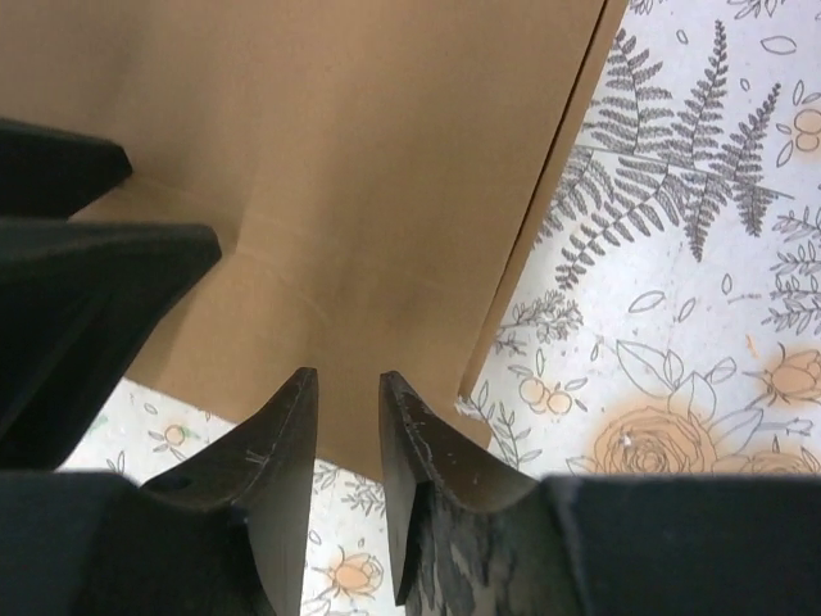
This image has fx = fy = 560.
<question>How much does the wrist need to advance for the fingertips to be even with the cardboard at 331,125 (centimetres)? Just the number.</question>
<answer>7.3</answer>
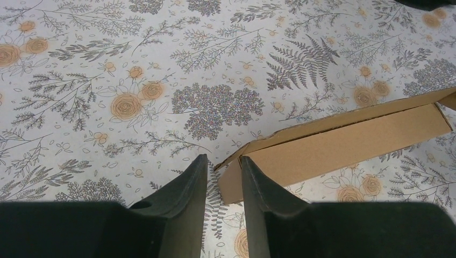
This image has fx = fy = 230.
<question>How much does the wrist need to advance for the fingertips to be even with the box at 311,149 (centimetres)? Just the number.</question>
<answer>2.2</answer>
